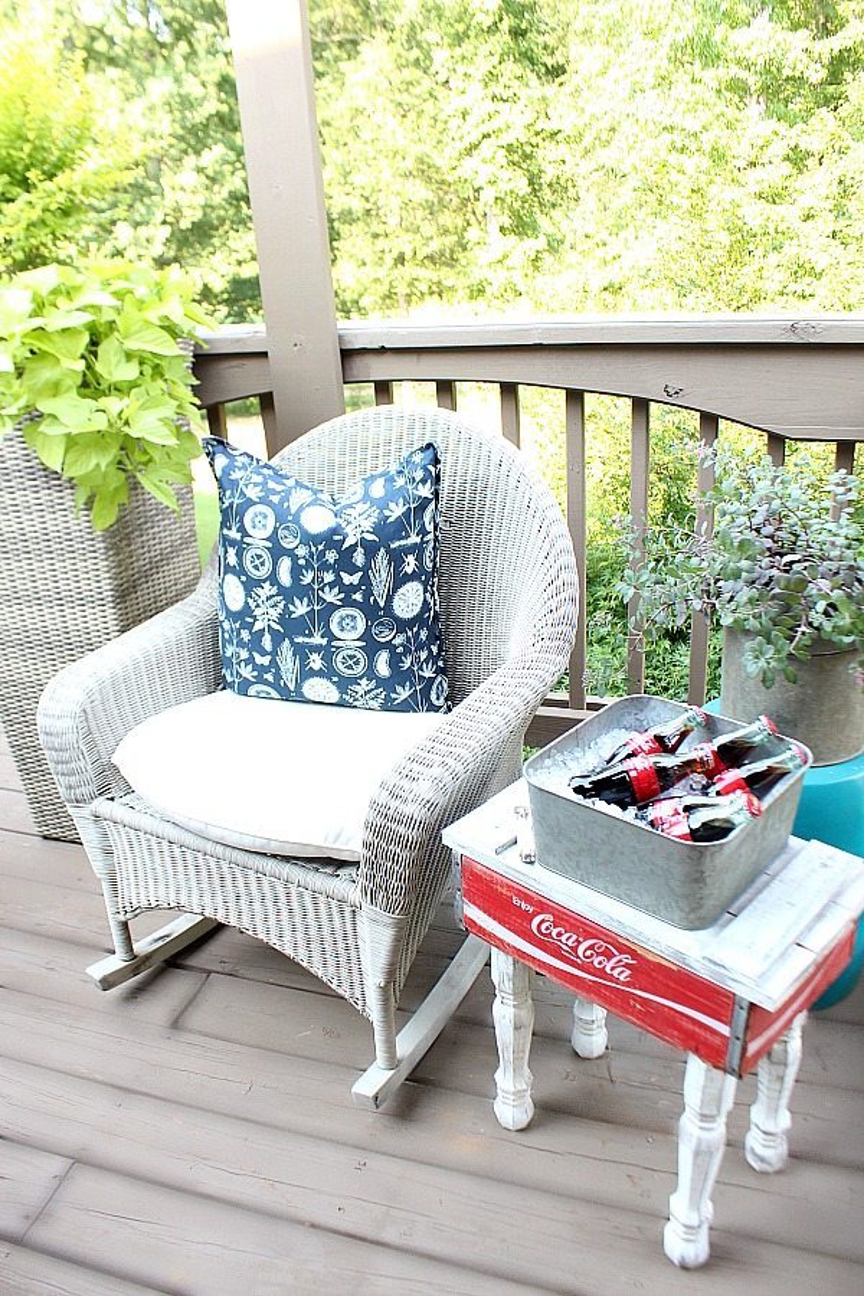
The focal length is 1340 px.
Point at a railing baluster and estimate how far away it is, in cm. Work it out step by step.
Pixel: (576, 533)
Opposite edges: (573, 392), (579, 706)
Apparent size = sqrt((579 - 573)^2 + (706 - 392)^2) = 314 px
Physical size: about 65.6 cm
Distance from the camera = focal length * physical size / apparent size = 1340 * 65.6 / 314 = 279.9 cm
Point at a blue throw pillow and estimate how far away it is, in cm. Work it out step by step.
Pixel: (330, 583)
Opposite edges: (209, 437), (408, 710)
Apparent size = sqrt((408 - 209)^2 + (710 - 437)^2) = 338 px
Physical size: about 57.5 cm
Distance from the camera = focal length * physical size / apparent size = 1340 * 57.5 / 338 = 228.0 cm
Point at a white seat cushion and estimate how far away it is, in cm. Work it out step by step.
Pixel: (270, 769)
Opposite edges: (117, 766), (431, 732)
Apparent size = sqrt((431 - 117)^2 + (766 - 732)^2) = 316 px
Physical size: about 50.0 cm
Distance from the camera = focal length * physical size / apparent size = 1340 * 50.0 / 316 = 212.0 cm
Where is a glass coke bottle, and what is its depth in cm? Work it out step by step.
Pixel: (645, 776)
Opposite edges: (573, 794), (720, 759)
Apparent size = sqrt((720 - 573)^2 + (794 - 759)^2) = 151 px
Physical size: about 20.1 cm
Distance from the camera = focal length * physical size / apparent size = 1340 * 20.1 / 151 = 178.4 cm
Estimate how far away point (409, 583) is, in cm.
224.9
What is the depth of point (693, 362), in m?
2.524
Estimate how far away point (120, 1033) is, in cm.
228.0
